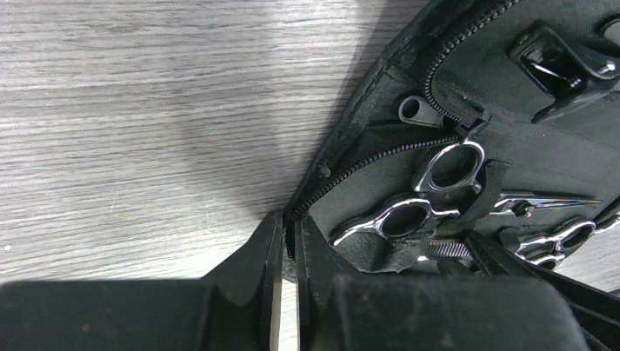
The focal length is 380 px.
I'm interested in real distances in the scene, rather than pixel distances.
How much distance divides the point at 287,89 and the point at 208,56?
2.6cm

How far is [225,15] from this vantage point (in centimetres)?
9.6

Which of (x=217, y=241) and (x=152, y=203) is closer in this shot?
(x=152, y=203)

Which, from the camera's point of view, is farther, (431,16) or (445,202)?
(445,202)

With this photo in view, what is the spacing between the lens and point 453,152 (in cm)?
14.4

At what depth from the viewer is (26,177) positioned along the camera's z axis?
104mm

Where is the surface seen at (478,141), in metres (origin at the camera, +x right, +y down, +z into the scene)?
(0.065, -0.013, 0.147)

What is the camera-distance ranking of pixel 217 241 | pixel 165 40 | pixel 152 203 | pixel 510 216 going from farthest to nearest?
pixel 510 216, pixel 217 241, pixel 152 203, pixel 165 40

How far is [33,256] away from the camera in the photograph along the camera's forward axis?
4.78 inches

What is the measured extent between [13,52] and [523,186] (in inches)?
7.96

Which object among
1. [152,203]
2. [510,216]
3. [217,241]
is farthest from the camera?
[510,216]

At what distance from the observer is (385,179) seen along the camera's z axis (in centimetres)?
14.6

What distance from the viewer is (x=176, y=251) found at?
14.2cm

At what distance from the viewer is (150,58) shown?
0.10 meters

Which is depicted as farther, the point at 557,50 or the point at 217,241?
the point at 217,241

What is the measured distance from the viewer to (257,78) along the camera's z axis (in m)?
0.11

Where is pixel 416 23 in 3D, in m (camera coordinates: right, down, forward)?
(0.030, -0.043, 0.108)

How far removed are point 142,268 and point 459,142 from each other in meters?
0.13

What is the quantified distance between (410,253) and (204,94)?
0.12m

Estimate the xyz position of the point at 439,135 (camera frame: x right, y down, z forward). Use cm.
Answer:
(4.6, -1.4, 13.5)

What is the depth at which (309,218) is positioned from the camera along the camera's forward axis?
13.0 cm

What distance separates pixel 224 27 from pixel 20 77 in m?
0.05

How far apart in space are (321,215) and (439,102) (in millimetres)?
61
